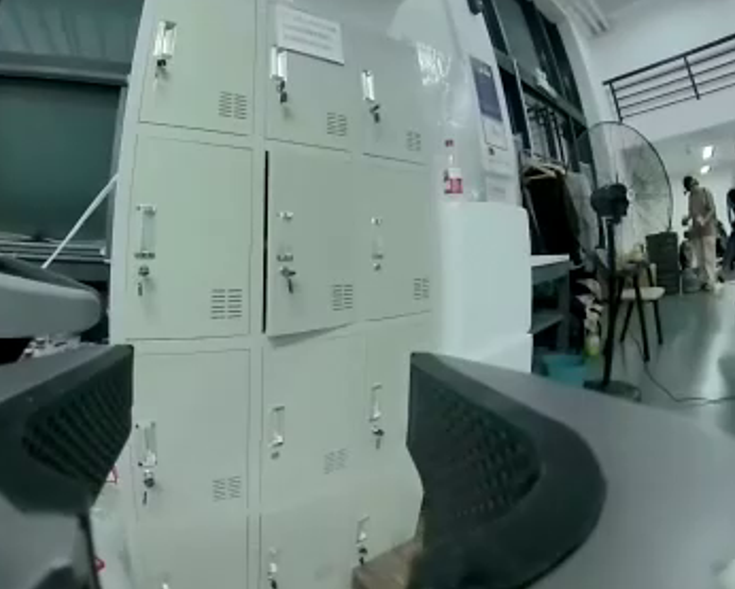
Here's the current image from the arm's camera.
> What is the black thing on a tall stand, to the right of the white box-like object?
It is a standing fan with a round wire cage.
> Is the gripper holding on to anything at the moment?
No, the gripper's jaws are open with nothing held between them.
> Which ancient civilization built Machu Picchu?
The Inca
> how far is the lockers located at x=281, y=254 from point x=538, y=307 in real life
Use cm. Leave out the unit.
180.3
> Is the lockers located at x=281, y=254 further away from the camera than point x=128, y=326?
yes
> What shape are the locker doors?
Rectangular
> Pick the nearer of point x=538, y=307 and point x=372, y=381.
point x=372, y=381
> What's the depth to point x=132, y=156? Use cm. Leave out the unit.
47.1
